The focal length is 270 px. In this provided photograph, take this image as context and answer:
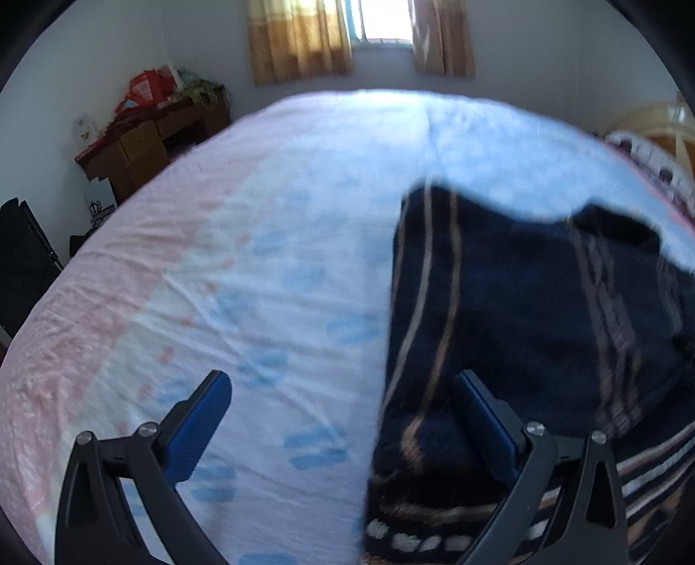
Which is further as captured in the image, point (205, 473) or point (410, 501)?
point (205, 473)

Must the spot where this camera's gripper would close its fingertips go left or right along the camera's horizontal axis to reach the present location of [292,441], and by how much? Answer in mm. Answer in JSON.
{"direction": "left", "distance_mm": 22}

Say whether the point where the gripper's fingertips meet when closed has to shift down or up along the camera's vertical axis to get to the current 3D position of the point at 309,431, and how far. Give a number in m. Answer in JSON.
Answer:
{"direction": "down", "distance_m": 0.029}

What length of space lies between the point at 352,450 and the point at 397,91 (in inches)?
77.99

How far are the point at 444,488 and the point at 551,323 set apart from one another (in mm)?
105

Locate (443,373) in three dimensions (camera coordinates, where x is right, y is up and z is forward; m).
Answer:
(0.046, -0.034, 0.109)

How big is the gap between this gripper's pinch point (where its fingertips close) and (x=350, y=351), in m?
0.013

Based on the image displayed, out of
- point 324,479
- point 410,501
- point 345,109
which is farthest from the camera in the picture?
point 345,109

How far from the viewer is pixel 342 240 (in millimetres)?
204

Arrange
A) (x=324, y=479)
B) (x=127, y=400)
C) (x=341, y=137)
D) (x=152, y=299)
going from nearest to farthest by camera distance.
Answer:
(x=324, y=479) → (x=127, y=400) → (x=152, y=299) → (x=341, y=137)

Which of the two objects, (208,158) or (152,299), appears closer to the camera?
(152,299)

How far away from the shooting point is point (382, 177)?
0.269 meters

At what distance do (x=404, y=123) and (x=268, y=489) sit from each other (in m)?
0.558

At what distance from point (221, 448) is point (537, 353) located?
0.167 m

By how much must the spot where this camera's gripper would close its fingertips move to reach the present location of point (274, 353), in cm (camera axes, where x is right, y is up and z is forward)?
(-3.7, 0.2, 1.4)

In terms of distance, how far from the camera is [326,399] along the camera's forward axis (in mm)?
125

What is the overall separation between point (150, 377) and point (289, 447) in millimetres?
106

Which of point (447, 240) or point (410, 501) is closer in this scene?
point (410, 501)

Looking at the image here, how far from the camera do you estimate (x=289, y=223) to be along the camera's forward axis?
227 millimetres

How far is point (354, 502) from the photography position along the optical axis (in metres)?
0.089

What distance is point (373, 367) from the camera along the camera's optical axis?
133 millimetres

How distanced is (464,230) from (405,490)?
6.00 inches

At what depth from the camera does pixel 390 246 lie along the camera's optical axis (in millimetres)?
194

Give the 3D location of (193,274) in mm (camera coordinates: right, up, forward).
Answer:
(-122, 18, 197)

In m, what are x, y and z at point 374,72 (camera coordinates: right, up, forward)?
(0.236, 1.514, 1.305)

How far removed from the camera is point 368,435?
0.362ft

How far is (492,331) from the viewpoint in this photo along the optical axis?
0.117m
